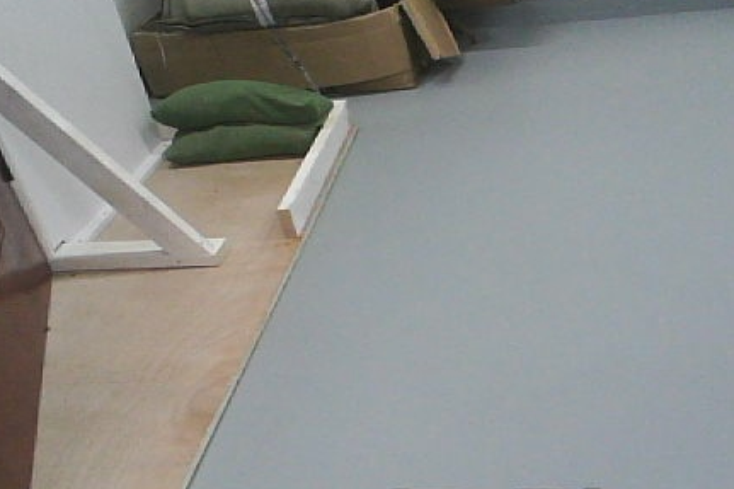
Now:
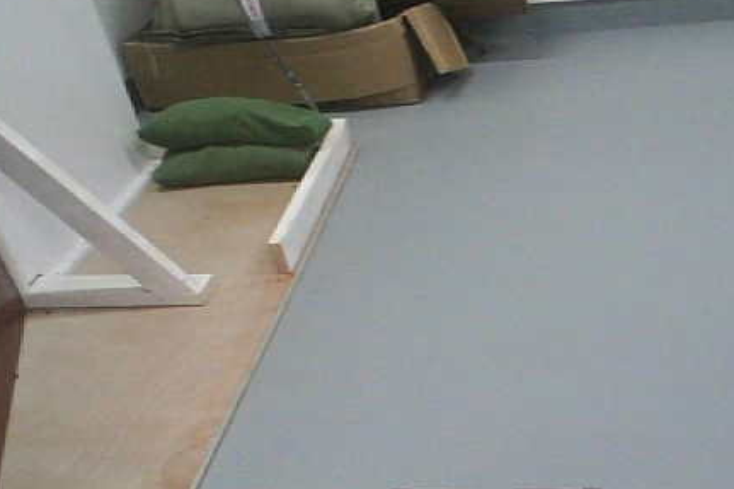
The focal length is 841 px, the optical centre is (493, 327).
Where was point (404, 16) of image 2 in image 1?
[400, 5]
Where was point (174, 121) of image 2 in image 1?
[186, 102]
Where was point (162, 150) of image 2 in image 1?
[173, 131]
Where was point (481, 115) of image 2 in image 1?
[472, 97]
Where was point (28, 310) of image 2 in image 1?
[54, 273]
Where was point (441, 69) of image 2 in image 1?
[435, 55]
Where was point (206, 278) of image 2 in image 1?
[221, 242]
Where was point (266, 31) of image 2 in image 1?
[270, 20]
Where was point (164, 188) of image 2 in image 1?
[175, 165]
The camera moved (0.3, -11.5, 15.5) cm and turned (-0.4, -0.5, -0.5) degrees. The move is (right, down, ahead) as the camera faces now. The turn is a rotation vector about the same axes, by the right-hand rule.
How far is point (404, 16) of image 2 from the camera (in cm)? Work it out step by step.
In image 1: (400, 5)
Lens distortion: small
Without the rotation = (400, 5) rotated by (0.4, 0.5, 0.5) degrees = (410, -2)
Shift in y = -2 - 16 = -18 px
Pixels from centre = -2 - 327 = -329 px
Depth = (focal length × move down - pixels from centre × move ahead) / shift = (841 × (-11.5) - (-329) × 15.5) / (-18) = (-9671.5 - (-5099.5)) / (-18) = -4572 / (-18) = 254.0 cm
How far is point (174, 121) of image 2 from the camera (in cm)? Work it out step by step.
In image 1: (186, 102)
Lens distortion: small
Without the rotation = (186, 102) rotated by (0.4, 0.5, 0.5) degrees = (196, 94)
Shift in y = 94 - 121 = -27 px
Pixels from centre = 94 - 327 = -233 px
Depth = (focal length × move down - pixels from centre × move ahead) / shift = (841 × (-11.5) - (-233) × 15.5) / (-27) = (-9671.5 - (-3611.5)) / (-27) = -6060 / (-27) = 224.4 cm
